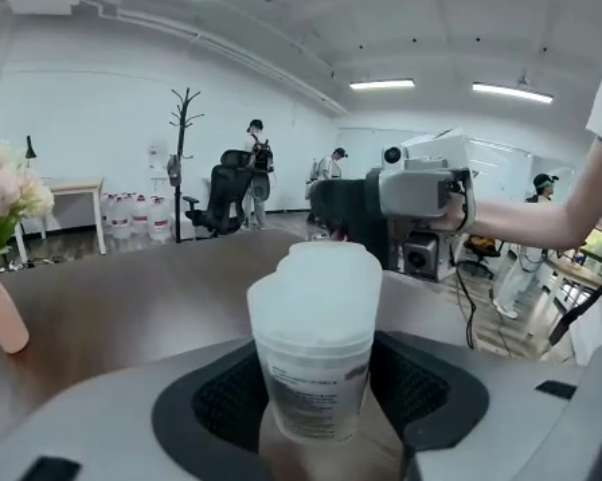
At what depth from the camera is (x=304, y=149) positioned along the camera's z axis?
13.971 feet

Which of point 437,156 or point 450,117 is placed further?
point 450,117

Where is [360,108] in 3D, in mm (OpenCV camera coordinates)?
(1365, -3120, 4123)

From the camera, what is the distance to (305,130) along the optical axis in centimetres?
412.1

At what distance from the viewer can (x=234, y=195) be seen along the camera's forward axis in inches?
73.09

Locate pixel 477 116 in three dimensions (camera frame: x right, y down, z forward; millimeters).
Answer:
(3304, -2364, 2655)

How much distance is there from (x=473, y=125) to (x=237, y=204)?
4354mm

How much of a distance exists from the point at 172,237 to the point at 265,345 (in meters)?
2.743

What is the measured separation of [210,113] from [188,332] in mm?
3334

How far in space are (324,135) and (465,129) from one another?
3099 mm

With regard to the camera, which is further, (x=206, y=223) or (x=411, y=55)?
(x=411, y=55)

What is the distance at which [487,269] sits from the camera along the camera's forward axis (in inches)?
105.90

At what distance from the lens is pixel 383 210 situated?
0.332ft

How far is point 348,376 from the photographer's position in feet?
0.240

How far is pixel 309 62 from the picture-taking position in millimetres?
3220

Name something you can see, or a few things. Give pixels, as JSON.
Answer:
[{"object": "lid", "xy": [320, 278]}]

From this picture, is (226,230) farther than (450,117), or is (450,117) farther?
(450,117)

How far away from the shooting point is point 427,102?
3186 millimetres
